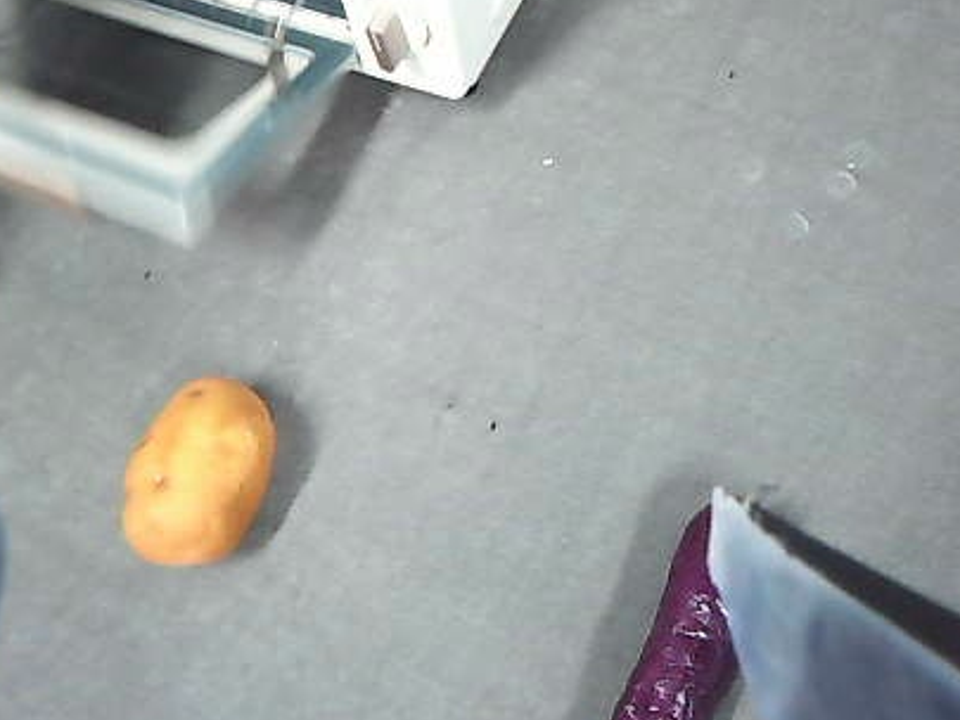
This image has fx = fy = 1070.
- Going from the potato @ (202, 463) to the eggplant @ (688, 664), what are the camera-frame left/right, up/down and forward/back distances? Round it.
- right: 20cm, down: 7cm, back: 6cm
- Is the potato narrow enough for the jaws at an opening of 3cm? Reply YES or NO.
- NO
